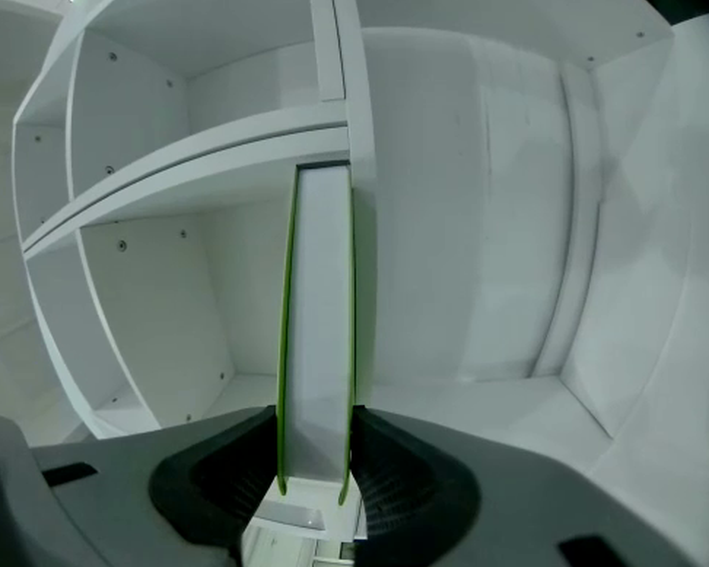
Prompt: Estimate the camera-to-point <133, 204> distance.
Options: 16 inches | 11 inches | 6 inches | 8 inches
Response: 6 inches

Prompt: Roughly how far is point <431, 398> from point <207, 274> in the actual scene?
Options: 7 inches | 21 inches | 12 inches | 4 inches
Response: 21 inches

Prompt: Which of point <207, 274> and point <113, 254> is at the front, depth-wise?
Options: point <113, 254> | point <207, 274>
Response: point <113, 254>

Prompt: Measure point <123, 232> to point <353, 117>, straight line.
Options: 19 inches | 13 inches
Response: 13 inches

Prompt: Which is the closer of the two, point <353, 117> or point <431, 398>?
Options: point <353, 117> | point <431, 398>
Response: point <353, 117>

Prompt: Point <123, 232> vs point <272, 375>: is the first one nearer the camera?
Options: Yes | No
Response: Yes

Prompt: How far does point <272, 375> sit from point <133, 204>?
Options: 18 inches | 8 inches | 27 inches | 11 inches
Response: 18 inches

